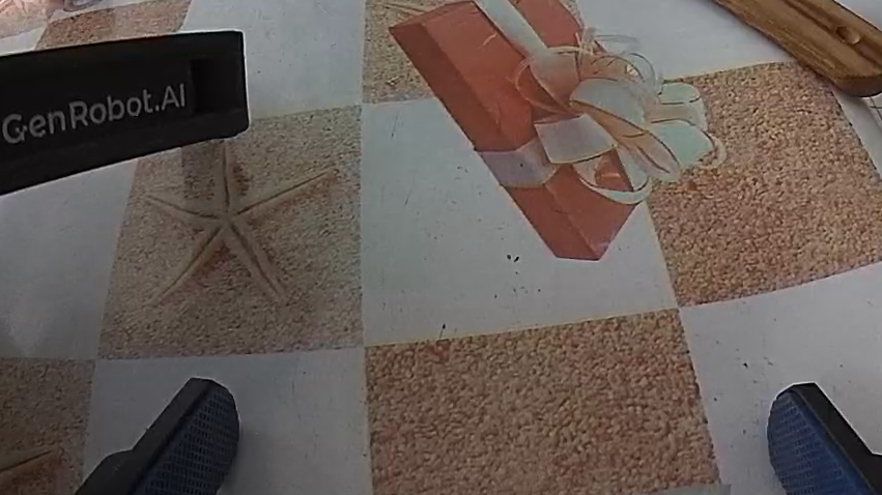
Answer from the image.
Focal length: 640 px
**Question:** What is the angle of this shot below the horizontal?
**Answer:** 58 degrees

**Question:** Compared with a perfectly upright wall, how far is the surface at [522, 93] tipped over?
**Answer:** 89 degrees

